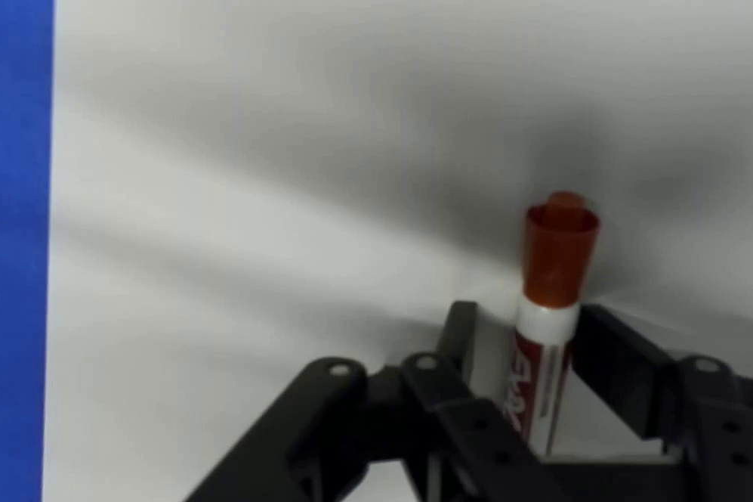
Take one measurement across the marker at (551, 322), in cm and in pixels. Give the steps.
Physical span: about 1.6 cm
Endpoints: (517, 315), (575, 327)
Span in the image = sqrt((575 - 517)^2 + (327 - 315)^2) = 59 px
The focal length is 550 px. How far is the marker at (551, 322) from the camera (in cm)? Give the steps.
Depth = focal length * physical span / span in the image = 550 * 1.6 / 59 = 14.9 cm
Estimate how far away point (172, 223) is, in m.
0.15
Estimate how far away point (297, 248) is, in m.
0.15
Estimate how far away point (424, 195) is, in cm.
14.4
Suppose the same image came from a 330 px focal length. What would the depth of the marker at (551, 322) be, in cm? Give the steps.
Depth = focal length * physical span / span in the image = 330 * 1.6 / 59 = 8.9 cm
